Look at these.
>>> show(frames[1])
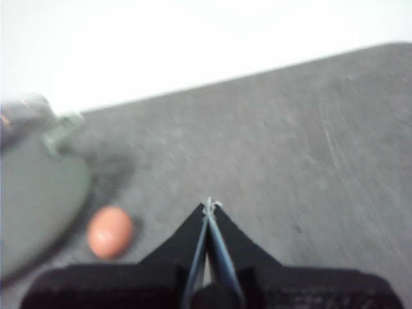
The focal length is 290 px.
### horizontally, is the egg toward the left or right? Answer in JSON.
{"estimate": "left"}

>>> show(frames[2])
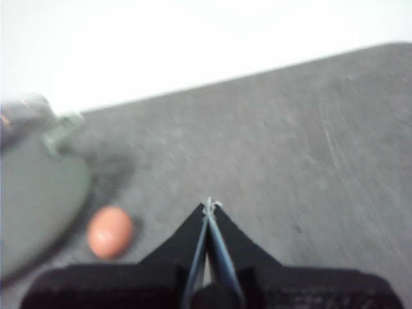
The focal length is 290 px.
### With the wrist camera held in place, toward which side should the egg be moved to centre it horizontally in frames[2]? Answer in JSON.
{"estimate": "right"}

